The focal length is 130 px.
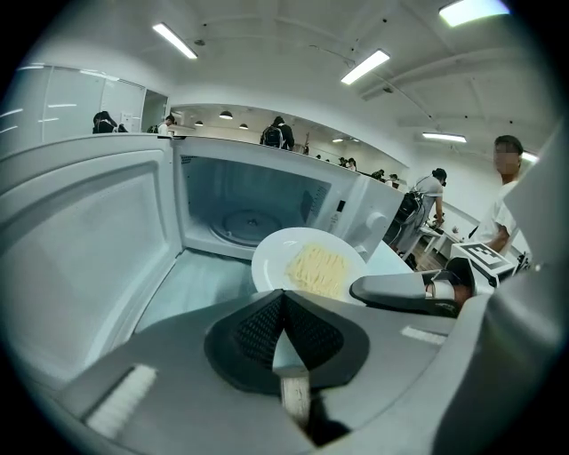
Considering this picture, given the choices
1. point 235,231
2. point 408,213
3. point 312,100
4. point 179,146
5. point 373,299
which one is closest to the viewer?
point 373,299

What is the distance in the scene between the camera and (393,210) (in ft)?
0.704

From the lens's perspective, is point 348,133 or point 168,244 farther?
point 348,133

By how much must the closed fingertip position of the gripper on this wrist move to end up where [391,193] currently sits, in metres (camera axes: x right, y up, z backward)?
(0.190, 0.110, -0.094)

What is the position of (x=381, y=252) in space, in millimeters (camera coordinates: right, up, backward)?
(437, -129, -512)

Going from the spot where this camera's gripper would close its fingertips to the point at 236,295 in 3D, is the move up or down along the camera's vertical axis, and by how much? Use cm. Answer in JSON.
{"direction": "down", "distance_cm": 8.2}

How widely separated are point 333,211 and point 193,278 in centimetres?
30.3

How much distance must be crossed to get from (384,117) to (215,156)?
5203 millimetres

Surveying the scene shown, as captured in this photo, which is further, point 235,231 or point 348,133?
point 348,133

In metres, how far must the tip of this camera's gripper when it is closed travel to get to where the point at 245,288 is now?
0.175

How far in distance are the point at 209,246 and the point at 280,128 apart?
248.2cm

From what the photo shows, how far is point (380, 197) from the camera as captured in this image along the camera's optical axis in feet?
0.684

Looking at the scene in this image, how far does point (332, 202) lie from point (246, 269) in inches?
8.93

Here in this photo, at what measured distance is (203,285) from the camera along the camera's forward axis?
0.222 m

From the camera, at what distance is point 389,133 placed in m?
3.095

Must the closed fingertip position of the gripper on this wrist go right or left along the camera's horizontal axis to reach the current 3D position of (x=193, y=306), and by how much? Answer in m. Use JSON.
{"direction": "left", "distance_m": 0.163}

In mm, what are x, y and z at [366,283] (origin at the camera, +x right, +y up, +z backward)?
(81, -59, -112)

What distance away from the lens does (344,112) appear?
113.00 inches

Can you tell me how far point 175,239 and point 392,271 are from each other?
0.674m

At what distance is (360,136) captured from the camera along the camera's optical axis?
320.7 cm

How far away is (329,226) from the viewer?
253 millimetres

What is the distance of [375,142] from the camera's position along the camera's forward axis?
3280 mm

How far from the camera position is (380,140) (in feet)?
10.621

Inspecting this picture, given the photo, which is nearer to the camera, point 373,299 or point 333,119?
point 373,299

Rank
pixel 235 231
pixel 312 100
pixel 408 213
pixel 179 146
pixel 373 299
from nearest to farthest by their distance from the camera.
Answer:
pixel 373 299
pixel 179 146
pixel 235 231
pixel 408 213
pixel 312 100

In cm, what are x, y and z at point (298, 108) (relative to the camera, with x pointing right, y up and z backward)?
(38.0, 297.5, -282.1)

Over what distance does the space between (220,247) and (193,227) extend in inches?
3.58
